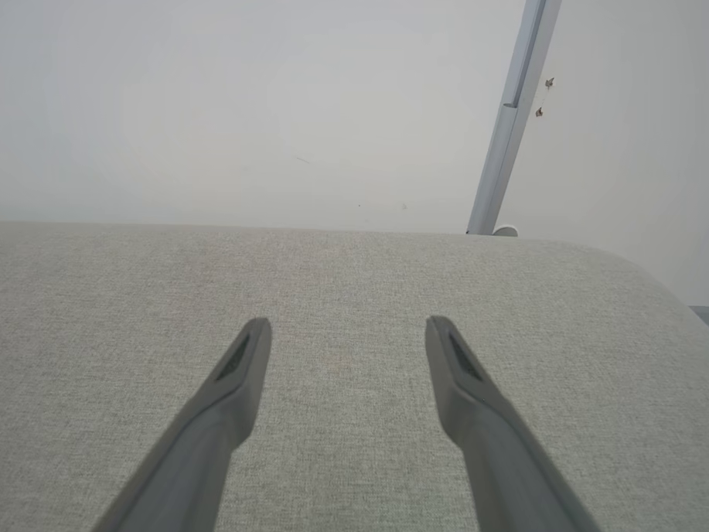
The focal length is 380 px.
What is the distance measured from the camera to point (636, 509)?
0.19m

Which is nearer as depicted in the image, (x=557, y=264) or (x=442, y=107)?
(x=557, y=264)

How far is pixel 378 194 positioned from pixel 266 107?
0.644 feet

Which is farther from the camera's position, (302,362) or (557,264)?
(557,264)

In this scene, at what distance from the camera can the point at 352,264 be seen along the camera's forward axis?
1.117 feet

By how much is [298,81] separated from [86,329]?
14.38 inches

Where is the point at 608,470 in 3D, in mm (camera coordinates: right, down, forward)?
(138, 111, 207)

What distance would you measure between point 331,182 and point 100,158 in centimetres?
31.6

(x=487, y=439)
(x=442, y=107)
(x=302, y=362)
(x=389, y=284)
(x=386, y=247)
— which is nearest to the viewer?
(x=487, y=439)

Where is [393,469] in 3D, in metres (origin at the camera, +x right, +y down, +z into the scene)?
(0.019, 0.103, 0.194)

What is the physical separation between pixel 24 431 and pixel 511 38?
58.1 cm

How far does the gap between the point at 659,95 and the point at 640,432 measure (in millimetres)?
510

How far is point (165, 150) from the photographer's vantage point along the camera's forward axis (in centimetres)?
49.7

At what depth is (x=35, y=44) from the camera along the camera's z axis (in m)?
0.41

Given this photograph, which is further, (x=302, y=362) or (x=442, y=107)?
(x=442, y=107)

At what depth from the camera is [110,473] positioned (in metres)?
0.18

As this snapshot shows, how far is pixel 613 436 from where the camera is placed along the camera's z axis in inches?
8.83

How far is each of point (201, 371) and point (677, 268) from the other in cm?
84.7

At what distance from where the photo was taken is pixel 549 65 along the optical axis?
485 millimetres

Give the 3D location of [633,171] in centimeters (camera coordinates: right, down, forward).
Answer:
(42.8, -14.6, 58.7)

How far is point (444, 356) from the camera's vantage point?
8.7 centimetres

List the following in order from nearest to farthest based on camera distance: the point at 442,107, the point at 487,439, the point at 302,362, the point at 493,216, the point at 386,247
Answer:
1. the point at 487,439
2. the point at 302,362
3. the point at 386,247
4. the point at 442,107
5. the point at 493,216

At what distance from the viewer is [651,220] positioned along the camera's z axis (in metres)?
0.64
